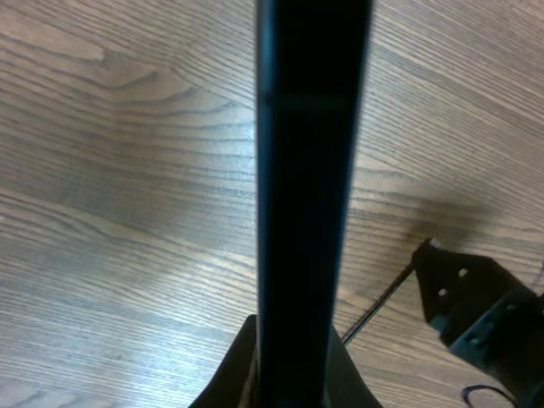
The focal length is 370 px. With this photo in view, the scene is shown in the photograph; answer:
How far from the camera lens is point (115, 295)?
12.22 inches

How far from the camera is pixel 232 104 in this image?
296 mm

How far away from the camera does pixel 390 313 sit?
36.6 cm

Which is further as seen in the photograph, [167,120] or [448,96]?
[448,96]

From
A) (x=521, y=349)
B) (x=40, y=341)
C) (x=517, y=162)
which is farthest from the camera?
(x=517, y=162)

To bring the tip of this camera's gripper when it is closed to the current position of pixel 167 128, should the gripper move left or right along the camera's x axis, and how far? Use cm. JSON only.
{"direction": "left", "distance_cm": 8.2}

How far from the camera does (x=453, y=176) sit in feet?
1.142

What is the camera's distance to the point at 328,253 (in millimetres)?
52

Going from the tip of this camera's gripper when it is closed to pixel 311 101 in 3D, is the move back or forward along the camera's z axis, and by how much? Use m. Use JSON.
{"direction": "back", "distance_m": 0.053}

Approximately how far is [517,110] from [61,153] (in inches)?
15.84

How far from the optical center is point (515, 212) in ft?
1.214

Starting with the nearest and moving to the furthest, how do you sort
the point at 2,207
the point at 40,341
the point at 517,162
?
the point at 2,207, the point at 40,341, the point at 517,162

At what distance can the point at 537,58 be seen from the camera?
1.113 ft

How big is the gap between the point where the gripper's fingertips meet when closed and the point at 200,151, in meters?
0.225

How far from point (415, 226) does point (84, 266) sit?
0.296 meters

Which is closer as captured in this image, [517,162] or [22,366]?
[22,366]

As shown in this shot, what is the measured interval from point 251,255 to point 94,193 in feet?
0.451

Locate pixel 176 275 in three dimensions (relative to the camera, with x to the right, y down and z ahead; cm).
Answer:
(-8.2, 6.2, 31.7)

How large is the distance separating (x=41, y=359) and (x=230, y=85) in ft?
0.916

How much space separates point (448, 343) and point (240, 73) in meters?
0.248

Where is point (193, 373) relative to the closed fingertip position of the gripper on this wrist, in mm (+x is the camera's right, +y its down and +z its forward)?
(-72, 123, 244)

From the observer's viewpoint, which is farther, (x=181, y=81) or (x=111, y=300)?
(x=111, y=300)

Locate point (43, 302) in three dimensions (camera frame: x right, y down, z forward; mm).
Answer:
(-187, 80, 300)

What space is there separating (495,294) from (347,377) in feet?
0.715

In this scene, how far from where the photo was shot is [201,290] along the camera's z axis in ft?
1.063

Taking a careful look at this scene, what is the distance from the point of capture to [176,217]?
1.005ft

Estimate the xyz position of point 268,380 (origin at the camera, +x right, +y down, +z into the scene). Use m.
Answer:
(-0.001, 0.030, 0.063)
